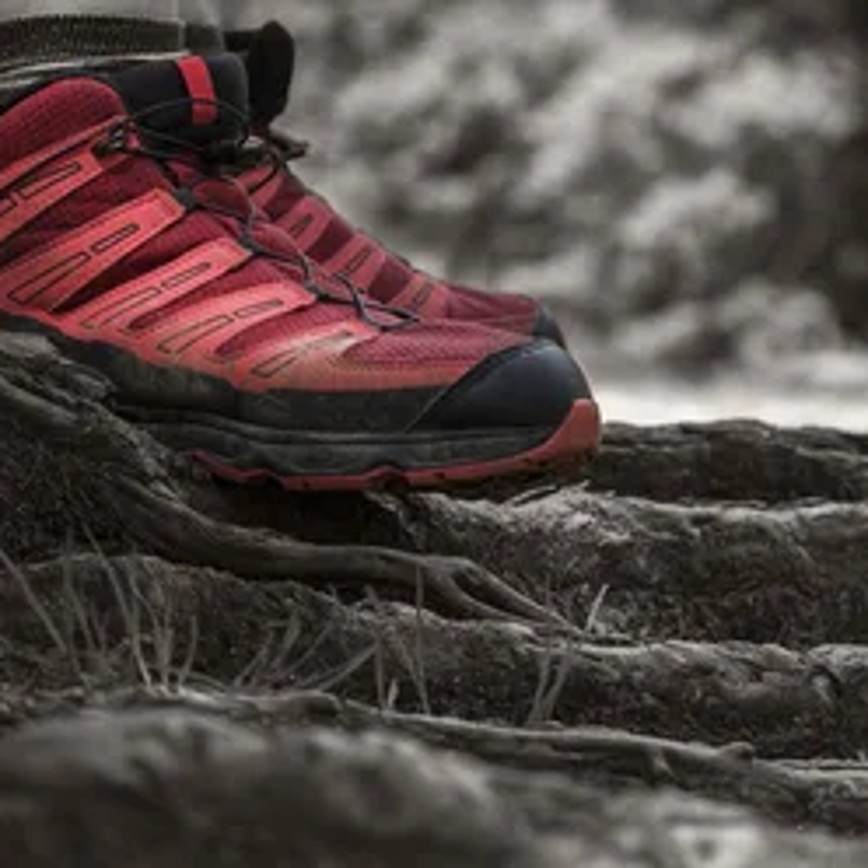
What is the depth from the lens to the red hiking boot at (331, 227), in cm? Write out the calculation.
Edge pixels: (265, 23), (564, 345)
Actual size across the view: about 16.3 cm
Size in pixels = sqrt((564 - 265)^2 + (345 - 23)^2) = 439 px
Focal length: about 7250 px
Distance from the camera = focal length * actual size / size in pixels = 7250 * 16.3 / 439 = 269.2 cm
